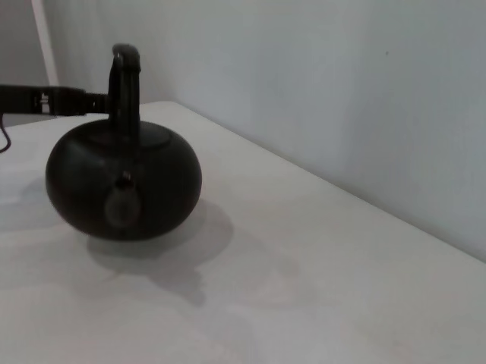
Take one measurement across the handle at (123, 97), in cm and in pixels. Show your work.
Actual size ~ 7.1 cm
Opposite edges: (123, 138), (124, 44)
Apparent size = sqrt((124 - 123)**2 + (138 - 44)**2) = 94 px
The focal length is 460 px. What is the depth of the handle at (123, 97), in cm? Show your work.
Distance from the camera = focal length * actual size / apparent size = 460 * 7.1 / 94 = 34.7 cm
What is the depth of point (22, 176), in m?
0.569
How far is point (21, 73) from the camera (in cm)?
116.3
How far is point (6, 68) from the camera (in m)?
1.132
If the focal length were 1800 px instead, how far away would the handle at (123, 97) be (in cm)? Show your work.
Distance from the camera = focal length * actual size / apparent size = 1800 * 7.1 / 94 = 136.0 cm
